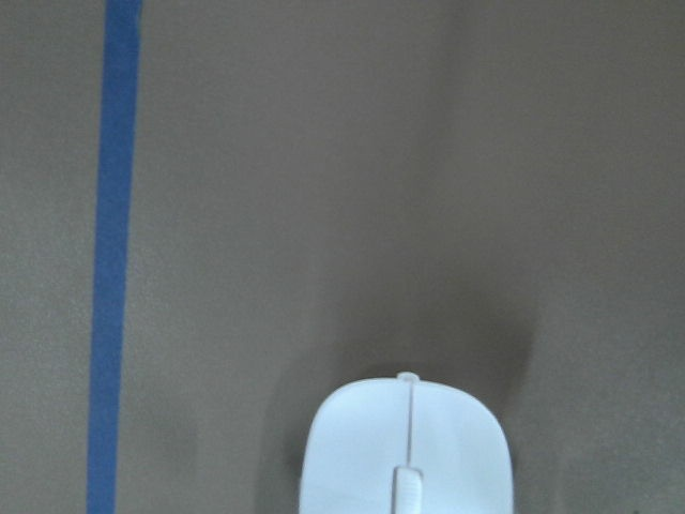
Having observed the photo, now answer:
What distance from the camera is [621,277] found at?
149 mm

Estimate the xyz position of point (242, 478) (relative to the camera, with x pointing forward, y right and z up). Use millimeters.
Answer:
(176, -35, -77)

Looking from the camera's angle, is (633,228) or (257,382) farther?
(257,382)

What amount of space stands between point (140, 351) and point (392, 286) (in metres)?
0.088

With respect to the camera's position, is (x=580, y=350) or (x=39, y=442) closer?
(x=580, y=350)

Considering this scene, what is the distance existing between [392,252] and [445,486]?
0.071 m

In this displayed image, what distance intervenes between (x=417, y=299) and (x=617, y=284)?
2.34 inches

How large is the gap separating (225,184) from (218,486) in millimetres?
107

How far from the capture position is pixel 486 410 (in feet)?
0.487

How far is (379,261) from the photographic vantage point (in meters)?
0.153

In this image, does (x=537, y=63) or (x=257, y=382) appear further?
(x=257, y=382)

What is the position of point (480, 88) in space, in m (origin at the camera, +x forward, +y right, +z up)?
(0.140, 0.039, 0.048)

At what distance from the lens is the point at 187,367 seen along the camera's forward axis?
0.551 feet

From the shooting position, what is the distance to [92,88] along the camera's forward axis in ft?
0.497

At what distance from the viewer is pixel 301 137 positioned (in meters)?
0.148

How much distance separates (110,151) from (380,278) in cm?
9.3

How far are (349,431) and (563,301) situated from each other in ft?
0.250

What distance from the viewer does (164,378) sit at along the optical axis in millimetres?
170

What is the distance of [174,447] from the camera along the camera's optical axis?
0.175 m

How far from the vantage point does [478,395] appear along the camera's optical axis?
0.536ft

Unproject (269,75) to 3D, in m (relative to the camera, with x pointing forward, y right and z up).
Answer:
(0.146, -0.021, 0.054)
